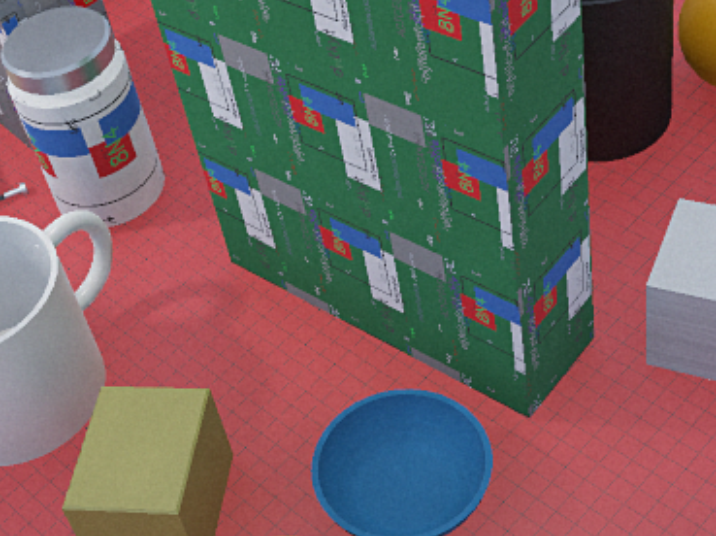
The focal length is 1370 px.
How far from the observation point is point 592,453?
61.8cm

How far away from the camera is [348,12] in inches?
20.26

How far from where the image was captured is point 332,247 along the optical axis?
646 mm

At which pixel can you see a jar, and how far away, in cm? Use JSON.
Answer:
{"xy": [82, 113], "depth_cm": 69.4}

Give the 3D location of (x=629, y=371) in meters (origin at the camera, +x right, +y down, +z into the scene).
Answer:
(0.126, 0.048, 0.645)

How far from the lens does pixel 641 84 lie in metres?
0.706

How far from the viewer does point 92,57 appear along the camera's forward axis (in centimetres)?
68.2

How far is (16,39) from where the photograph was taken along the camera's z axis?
0.699 m

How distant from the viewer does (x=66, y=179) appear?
72.8 cm

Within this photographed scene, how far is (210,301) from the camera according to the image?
71.3 cm
